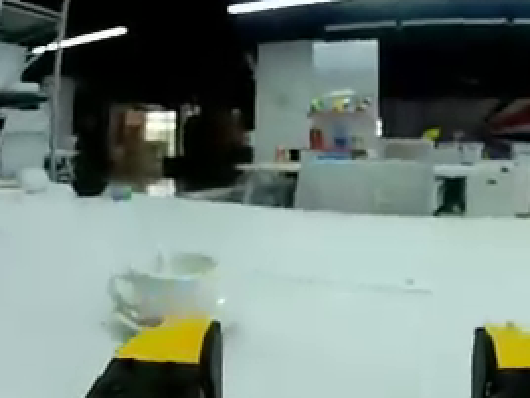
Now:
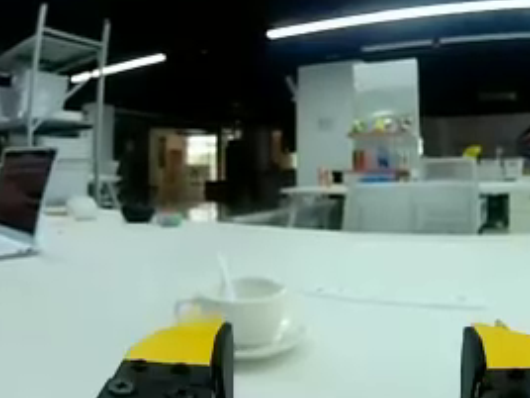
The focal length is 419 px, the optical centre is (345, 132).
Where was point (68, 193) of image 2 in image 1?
[21, 166]
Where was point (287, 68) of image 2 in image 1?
[248, 44]
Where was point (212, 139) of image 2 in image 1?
[171, 115]
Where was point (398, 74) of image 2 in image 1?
[358, 54]
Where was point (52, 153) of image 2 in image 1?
[1, 121]
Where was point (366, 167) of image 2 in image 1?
[323, 146]
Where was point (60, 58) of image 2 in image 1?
[19, 28]
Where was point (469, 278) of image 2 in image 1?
[424, 260]
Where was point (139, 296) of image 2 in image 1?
[82, 271]
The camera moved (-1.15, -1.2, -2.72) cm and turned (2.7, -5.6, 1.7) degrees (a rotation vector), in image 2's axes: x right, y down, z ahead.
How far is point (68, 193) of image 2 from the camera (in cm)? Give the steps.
In image 1: (21, 166)
Lens distortion: too large to triangulate
Depth by eye ~ 234.0 cm
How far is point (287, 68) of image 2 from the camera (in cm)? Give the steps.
In image 1: (248, 44)
Lens distortion: small
Corrected for the turn = (248, 44) rotated by (-2.7, 5.6, -1.7) degrees = (289, 68)
Disparity in x = 289 - 287 = 2 px, too small to triangulate
Depth by eye ~ 610.9 cm
